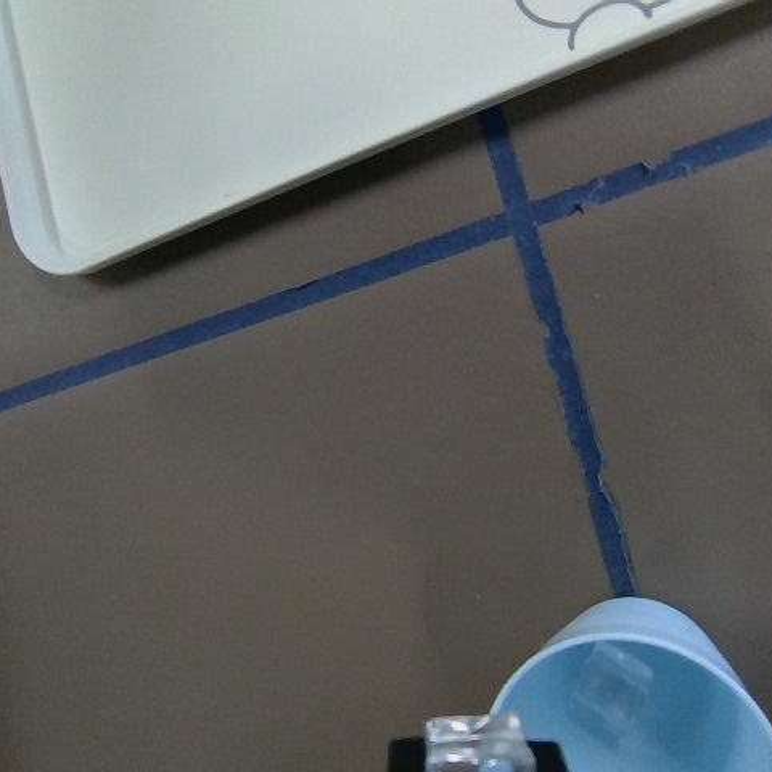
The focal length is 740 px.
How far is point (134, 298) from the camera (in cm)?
34.2
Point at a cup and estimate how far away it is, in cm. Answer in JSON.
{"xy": [632, 690], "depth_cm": 26.0}
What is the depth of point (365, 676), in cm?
30.2
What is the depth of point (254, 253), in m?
0.324
